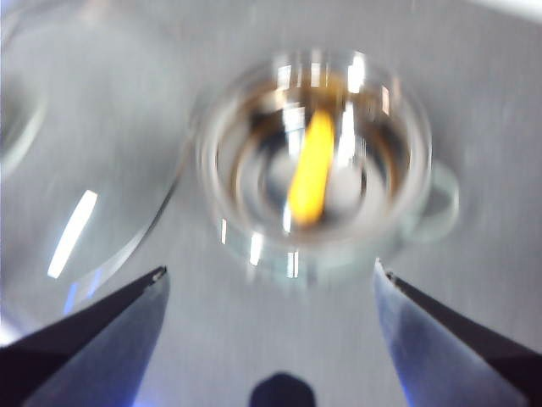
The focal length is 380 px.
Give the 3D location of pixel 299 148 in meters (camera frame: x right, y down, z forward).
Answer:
(0.028, -0.069, 0.494)

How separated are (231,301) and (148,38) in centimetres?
45.7

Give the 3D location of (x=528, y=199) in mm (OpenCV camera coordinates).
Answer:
(313, -3, 481)

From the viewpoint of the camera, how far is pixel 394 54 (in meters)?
0.578

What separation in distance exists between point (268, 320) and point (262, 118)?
243mm

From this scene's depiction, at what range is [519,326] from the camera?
431mm

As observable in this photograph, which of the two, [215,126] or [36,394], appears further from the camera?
[215,126]

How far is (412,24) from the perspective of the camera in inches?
23.47

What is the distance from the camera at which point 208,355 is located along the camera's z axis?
1.492ft

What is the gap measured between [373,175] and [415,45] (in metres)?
0.249

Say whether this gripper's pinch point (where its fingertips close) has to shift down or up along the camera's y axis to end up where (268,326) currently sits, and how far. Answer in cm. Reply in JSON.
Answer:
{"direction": "down", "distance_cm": 12.4}

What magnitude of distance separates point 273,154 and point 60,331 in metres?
0.413

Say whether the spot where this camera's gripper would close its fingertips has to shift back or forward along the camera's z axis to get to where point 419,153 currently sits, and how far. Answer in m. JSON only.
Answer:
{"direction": "forward", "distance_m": 0.246}

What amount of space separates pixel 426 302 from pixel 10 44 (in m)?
0.812

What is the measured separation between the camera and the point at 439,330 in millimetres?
92

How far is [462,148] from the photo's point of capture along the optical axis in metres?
0.512

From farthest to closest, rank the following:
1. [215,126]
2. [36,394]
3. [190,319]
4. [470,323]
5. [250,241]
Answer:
[190,319], [215,126], [250,241], [470,323], [36,394]

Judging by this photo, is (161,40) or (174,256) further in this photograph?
(161,40)

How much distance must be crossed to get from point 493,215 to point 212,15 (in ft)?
1.739

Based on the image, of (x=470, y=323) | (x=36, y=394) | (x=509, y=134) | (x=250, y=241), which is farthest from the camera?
(x=509, y=134)

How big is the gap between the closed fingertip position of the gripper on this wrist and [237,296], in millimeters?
358

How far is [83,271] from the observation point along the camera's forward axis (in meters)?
0.504

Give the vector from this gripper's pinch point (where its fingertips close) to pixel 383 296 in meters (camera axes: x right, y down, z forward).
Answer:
(0.034, 0.004, -0.012)

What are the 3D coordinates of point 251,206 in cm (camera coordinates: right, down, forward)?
(-3.2, 0.5, 45.6)

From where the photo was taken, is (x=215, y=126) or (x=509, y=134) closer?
(x=215, y=126)

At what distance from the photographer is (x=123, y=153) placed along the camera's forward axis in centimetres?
56.3

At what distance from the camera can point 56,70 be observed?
2.067 ft
